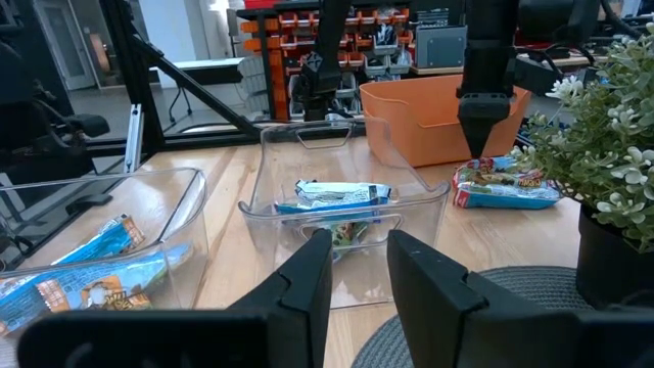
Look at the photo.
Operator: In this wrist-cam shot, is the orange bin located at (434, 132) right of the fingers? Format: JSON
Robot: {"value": true}
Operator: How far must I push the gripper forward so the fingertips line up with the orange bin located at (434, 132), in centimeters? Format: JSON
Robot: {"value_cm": 40.6}
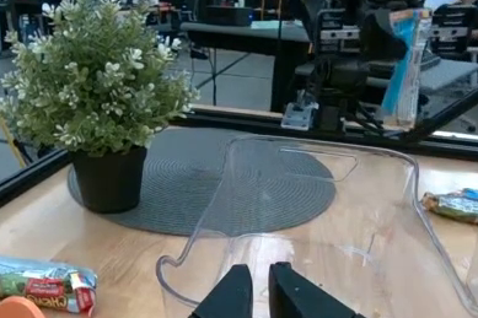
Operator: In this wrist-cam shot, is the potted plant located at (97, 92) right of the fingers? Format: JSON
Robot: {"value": false}
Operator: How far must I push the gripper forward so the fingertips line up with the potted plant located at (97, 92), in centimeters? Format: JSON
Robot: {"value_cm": 27.9}
